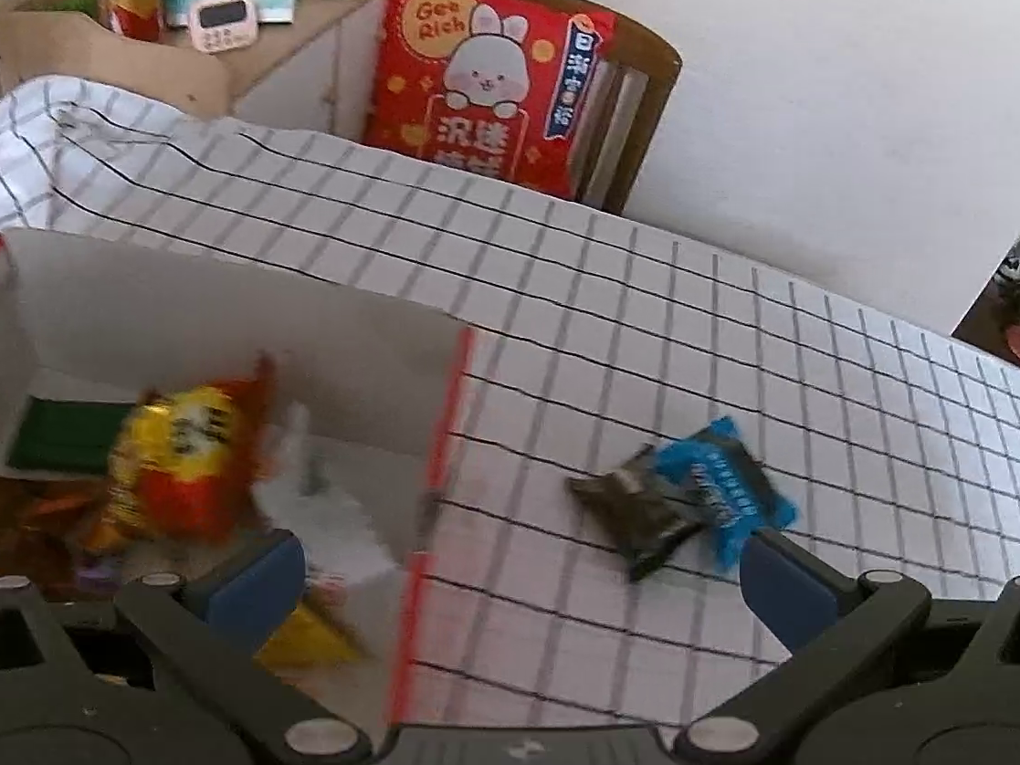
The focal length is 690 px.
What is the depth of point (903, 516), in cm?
43.0
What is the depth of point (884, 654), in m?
0.070
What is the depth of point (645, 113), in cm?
104.6
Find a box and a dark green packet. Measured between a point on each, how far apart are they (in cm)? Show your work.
Box: pixel (46, 313), depth ≈ 32.9 cm
Dark green packet: pixel (639, 507), depth ≈ 36.0 cm
Gap across the image ≈ 35.9 cm
Depth gap = 36.0 − 32.9 = 3.1 cm
Straight-line distance = √(gap across the image² + depth gap²) = √(35.9² + 3.1²) = 36.0 cm
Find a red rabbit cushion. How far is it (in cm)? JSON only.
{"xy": [482, 78], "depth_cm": 97.0}
